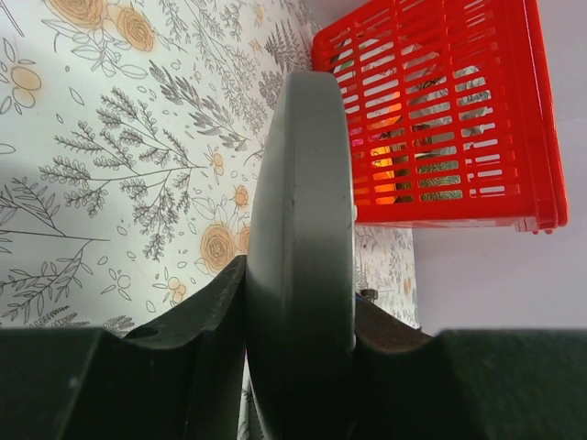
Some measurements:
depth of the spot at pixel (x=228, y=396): 0.09 m.
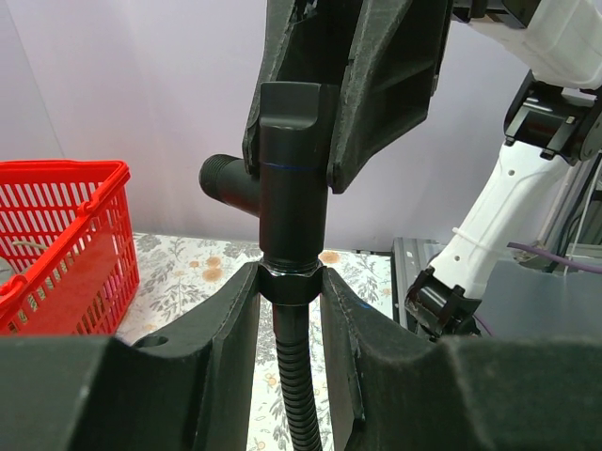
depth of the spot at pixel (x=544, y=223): 0.72 m.
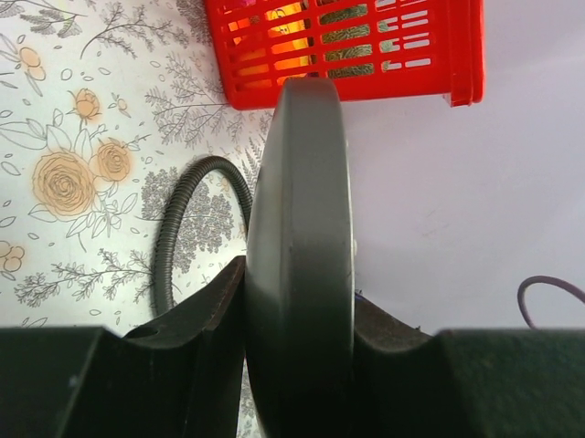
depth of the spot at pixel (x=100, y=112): 0.24 m.
